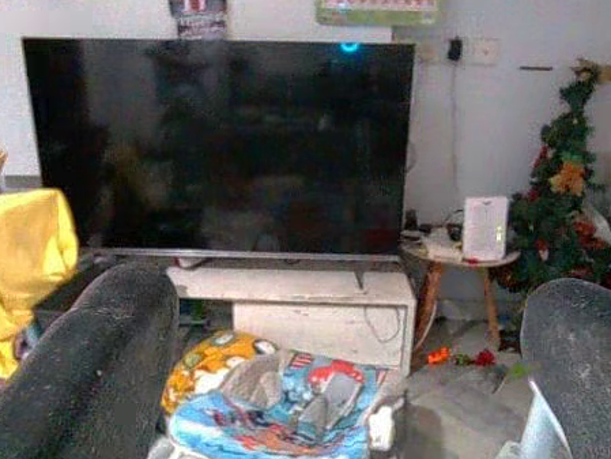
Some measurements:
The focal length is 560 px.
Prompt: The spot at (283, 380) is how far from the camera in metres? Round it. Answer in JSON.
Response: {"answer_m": 1.4}

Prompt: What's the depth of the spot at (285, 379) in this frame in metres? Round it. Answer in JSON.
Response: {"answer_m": 1.4}

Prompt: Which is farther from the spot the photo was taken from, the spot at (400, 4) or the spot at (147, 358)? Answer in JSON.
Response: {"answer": "spot at (400, 4)"}

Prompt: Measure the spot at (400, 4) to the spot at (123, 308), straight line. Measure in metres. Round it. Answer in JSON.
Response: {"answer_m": 1.8}

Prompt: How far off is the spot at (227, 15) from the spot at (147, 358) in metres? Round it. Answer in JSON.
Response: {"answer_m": 1.8}

